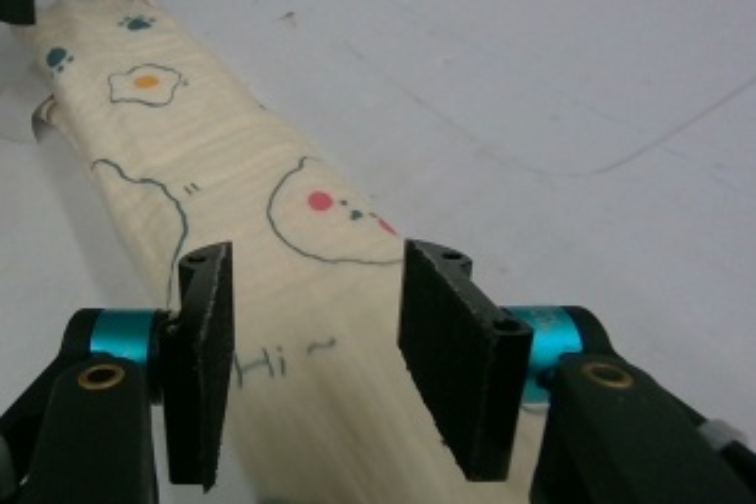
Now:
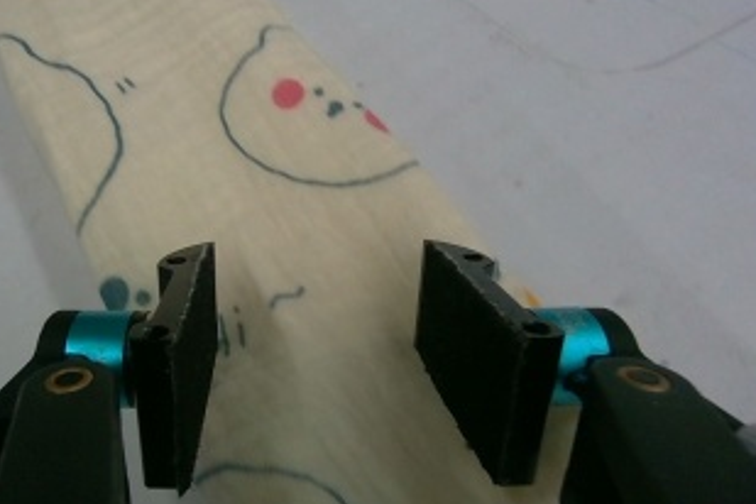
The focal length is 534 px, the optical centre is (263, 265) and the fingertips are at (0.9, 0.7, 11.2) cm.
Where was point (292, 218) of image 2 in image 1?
[322, 289]
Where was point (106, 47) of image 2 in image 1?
[178, 162]
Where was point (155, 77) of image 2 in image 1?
[217, 184]
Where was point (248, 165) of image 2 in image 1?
[288, 250]
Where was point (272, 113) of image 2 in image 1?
[308, 214]
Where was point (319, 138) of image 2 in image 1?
[343, 233]
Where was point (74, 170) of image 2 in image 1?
[155, 257]
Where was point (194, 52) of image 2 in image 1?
[249, 169]
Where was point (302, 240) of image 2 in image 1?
[330, 305]
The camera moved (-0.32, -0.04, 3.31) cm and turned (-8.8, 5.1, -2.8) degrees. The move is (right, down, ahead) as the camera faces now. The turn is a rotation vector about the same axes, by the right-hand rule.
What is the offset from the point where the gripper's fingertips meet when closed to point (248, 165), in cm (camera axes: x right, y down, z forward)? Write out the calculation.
Match in image 1: (288, 250)
Lens distortion: small
With the camera's turn undone = (288, 250) rotated by (8.8, -5.1, 2.8) degrees = (243, 167)
Shift in x = 243 - 248 = -5 px, too small to triangulate
Estimated depth ≈ 11.4 cm
Right of the camera = (x - centre x) * depth / focal length = (248 - 263) * 11.4 / 534 = -0.3 cm
Down from the camera = (y - centre y) * depth / focal length = (165 - 265) * 11.4 / 534 = -2.1 cm
Offset = (right, down, depth) - fingertips = (-0.3, -2.1, 11.4) - (0.9, 0.7, 11.2) = (-1.2, -2.8, 0.2) cm
If I closed now, would that point be between the fingertips? no
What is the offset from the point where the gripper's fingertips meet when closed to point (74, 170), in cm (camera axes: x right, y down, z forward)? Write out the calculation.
Match in image 1: (155, 257)
Lens distortion: small
With the camera's turn undone = (155, 257) rotated by (8.8, -5.1, 2.8) degrees = (105, 166)
Shift in x = 105 - 74 = 31 px
Pixels from centre = 105 - 263 = -158 px
Depth = (focal length * move right - pixels from centre * move ahead) / shift = (534 * (-0.32) - (-158) * 3.31) / 31 = (-170.88 - (-522.98)) / 31 = 352.1 / 31 = 11.4 cm
Right of the camera = (x - centre x) * depth / focal length = (74 - 263) * 11.4 / 534 = -4.0 cm
Down from the camera = (y - centre y) * depth / focal length = (170 - 265) * 11.4 / 534 = -2.0 cm
Offset = (right, down, depth) - fingertips = (-4.0, -2.0, 11.4) - (0.9, 0.7, 11.2) = (-4.9, -2.7, 0.2) cm
If I closed now, would that point be between the fingertips? no
